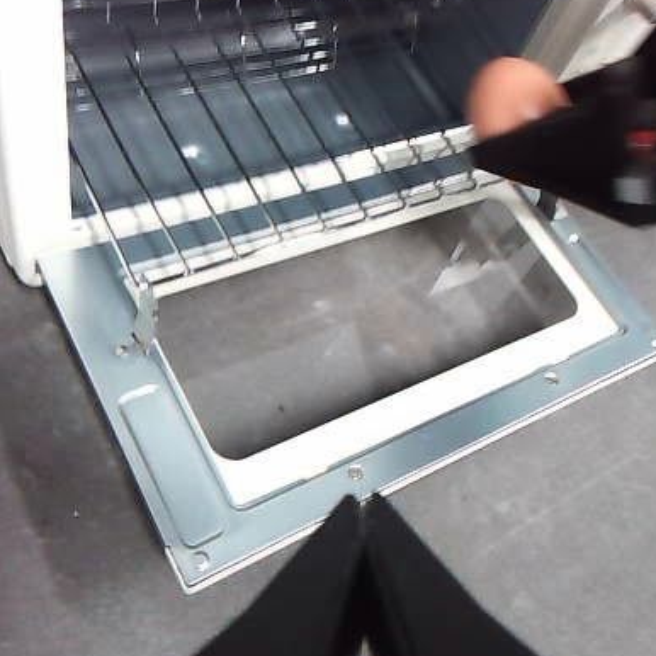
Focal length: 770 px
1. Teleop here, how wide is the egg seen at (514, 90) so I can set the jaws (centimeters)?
Just about 3.9 centimeters.
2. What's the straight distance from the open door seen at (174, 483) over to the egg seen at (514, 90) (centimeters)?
roughly 22.4 centimeters
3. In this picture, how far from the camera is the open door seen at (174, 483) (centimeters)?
32.0 centimeters or so.
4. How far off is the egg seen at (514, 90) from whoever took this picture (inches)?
13.4 inches from the camera.
